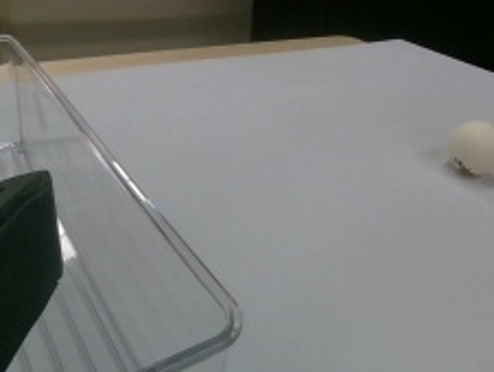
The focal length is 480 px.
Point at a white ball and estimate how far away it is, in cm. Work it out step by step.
Pixel: (475, 141)
Endpoints: (476, 121), (476, 173)
Apparent size = 173 - 121 = 52 px
Actual size ≈ 3.8 cm
Distance from the camera = focal length · actual size / apparent size = 480 · 3.8 / 52 = 35.1 cm
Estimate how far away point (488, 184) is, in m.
0.345
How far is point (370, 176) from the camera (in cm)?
33.8
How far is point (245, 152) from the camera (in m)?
0.347
